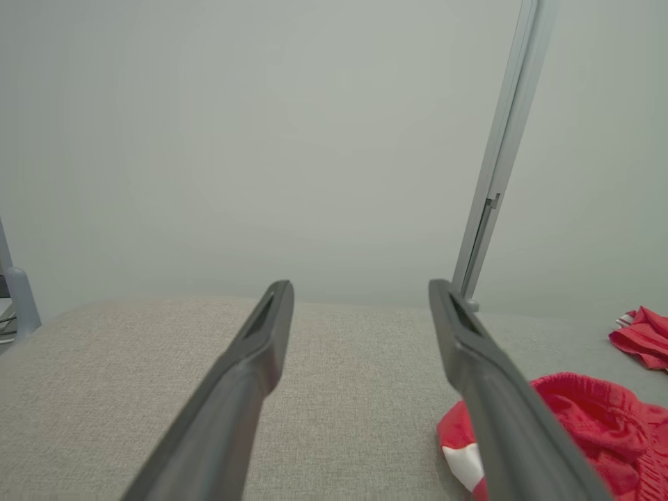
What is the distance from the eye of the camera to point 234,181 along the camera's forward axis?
0.692 m

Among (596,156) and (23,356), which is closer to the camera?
(23,356)

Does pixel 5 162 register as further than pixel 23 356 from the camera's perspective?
Yes

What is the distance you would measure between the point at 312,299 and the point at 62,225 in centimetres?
52.4

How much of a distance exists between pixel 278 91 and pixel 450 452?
611 millimetres

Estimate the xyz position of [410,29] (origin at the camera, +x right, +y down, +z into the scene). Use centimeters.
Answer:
(13.6, -39.4, 58.8)

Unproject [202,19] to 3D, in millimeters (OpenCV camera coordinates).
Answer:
(-222, -389, 582)

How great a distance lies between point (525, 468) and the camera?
0.173ft

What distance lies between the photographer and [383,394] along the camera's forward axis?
31.5 centimetres

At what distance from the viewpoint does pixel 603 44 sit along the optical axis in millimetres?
589

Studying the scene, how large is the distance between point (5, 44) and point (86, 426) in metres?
0.690

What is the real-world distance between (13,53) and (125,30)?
0.201m

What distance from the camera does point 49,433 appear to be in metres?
0.266

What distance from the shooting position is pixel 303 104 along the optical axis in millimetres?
636

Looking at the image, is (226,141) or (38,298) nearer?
(226,141)

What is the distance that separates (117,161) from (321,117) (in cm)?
39.2

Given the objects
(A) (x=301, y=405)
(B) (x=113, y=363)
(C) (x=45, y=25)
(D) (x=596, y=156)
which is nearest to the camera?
(A) (x=301, y=405)

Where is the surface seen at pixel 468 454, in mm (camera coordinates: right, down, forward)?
(92, 140, 227)

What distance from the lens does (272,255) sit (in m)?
0.753

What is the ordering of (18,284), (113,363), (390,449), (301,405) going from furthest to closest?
(18,284), (113,363), (301,405), (390,449)

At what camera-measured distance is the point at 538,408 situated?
60 mm

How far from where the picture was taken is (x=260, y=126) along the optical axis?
0.652 m

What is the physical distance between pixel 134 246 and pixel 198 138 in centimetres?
26.9
